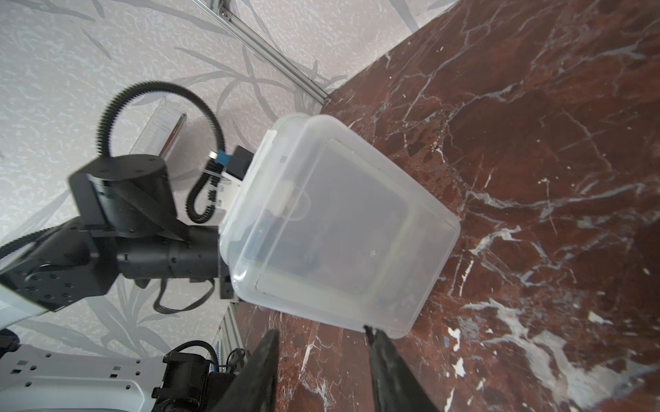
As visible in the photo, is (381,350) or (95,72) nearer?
(381,350)

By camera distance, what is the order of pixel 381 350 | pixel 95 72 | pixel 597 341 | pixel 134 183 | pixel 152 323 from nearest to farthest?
pixel 381 350 → pixel 597 341 → pixel 134 183 → pixel 95 72 → pixel 152 323

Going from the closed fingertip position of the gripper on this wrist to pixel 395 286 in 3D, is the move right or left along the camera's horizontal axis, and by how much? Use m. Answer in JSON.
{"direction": "right", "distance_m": 0.067}

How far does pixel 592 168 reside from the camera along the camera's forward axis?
17.4 centimetres

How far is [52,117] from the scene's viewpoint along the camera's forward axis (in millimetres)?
543

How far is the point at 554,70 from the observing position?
22.3 cm

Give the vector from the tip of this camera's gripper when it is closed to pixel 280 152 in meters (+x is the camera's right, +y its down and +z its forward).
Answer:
(-0.028, -0.084, 0.059)

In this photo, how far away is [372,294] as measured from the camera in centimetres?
20.4

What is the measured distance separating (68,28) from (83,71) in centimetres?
9.0

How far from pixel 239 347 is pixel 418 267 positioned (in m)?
0.52

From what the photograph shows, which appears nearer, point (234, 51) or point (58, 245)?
point (58, 245)

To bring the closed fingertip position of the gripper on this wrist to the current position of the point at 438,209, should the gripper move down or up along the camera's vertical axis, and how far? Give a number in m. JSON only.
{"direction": "up", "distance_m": 0.049}

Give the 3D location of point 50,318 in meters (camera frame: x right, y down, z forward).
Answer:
(-0.659, 0.251, 0.561)

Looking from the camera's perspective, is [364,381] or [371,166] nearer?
[371,166]

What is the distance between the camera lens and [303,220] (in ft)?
0.52

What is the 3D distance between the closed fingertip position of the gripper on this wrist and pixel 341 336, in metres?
0.24

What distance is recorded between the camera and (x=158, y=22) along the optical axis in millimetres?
623

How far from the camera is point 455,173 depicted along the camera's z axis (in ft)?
0.87

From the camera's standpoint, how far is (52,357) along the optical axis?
33.3 cm

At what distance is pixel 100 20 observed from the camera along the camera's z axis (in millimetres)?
571

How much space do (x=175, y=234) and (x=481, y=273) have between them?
0.975ft

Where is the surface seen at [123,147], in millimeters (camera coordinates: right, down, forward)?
(-511, -144, 597)

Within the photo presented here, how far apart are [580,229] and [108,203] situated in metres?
0.38

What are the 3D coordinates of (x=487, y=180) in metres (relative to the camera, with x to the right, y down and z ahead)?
(0.167, -0.025, 0.234)

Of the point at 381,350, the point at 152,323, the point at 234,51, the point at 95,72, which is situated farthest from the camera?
the point at 234,51

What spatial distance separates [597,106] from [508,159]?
64mm

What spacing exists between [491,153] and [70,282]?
0.43 meters
